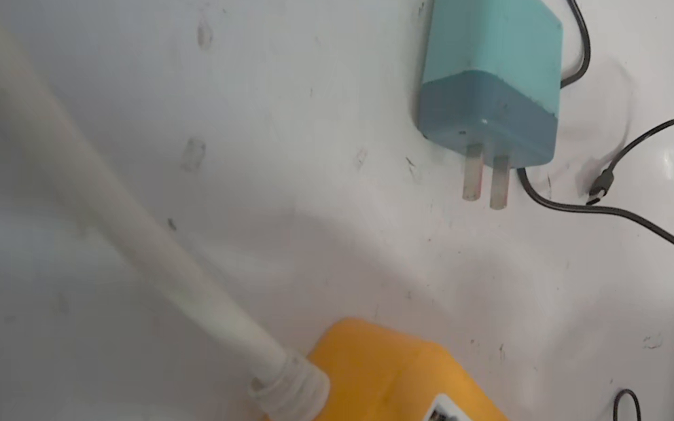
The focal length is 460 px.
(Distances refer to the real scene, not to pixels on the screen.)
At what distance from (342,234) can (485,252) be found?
0.066 m

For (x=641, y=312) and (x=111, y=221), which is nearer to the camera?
(x=111, y=221)

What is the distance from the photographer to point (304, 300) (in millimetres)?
130

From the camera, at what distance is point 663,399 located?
0.287 meters

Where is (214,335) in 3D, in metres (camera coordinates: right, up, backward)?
(-0.026, -0.027, -0.116)

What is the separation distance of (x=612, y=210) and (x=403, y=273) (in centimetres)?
15.5

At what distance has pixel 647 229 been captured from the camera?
26.7 centimetres

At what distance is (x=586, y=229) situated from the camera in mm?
219

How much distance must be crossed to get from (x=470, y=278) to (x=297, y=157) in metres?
0.080

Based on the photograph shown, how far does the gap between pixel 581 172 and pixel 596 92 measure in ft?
0.154

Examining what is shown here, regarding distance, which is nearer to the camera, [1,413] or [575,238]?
[1,413]

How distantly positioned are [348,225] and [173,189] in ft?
0.150

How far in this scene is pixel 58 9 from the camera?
0.341ft

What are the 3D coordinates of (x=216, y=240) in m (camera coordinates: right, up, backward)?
(-0.026, -0.007, -0.118)

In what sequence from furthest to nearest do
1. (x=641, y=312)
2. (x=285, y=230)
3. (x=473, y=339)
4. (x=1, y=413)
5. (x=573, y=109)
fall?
(x=641, y=312), (x=573, y=109), (x=473, y=339), (x=285, y=230), (x=1, y=413)

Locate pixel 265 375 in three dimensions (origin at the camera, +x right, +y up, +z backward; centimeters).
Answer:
(-1.5, -3.7, -11.7)

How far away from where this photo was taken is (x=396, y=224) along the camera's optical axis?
14.8 centimetres

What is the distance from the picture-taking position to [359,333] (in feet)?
0.404

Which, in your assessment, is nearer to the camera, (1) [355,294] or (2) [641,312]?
(1) [355,294]

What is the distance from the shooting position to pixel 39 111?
0.102m

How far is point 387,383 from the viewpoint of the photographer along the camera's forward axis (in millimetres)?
108

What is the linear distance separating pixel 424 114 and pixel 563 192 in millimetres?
105

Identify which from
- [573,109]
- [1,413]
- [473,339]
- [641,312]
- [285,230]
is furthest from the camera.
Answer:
[641,312]
